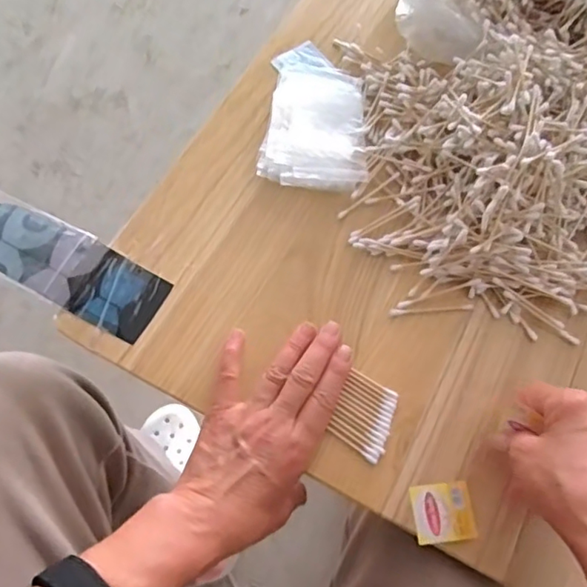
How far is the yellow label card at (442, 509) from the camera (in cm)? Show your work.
Opposite edges: (437, 483), (448, 542)
True size ≈ 4.4 cm
Apparent size = √((448 - 437)² + (542 - 483)²) = 60 px
Focal length ≈ 560 px
Depth = focal length · true size / apparent size = 560 · 4.4 / 60 = 41.1 cm
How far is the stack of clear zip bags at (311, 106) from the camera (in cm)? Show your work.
Opposite edges: (309, 41), (309, 188)
True size ≈ 14.0 cm
Apparent size = 188 - 41 = 147 px
Depth = focal length · true size / apparent size = 560 · 14.0 / 147 = 53.3 cm
